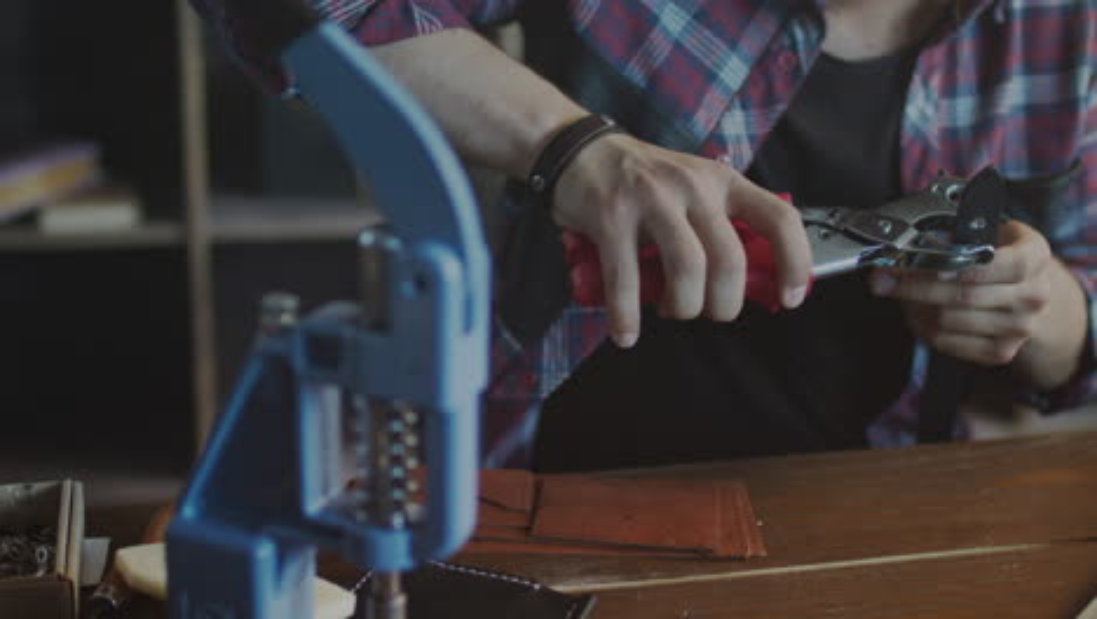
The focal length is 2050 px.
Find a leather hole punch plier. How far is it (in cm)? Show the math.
Position in the image: (845, 240)
Endpoints: (573, 282), (999, 216)
Size in pixels = sqrt((999 - 573)^2 + (282 - 216)^2) = 431 px
Physical size: about 23.5 cm
Distance = focal length * physical size / size in pixels = 2050 * 23.5 / 431 = 111.8 cm
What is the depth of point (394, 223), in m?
0.791
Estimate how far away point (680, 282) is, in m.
1.013
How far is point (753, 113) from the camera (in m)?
1.292
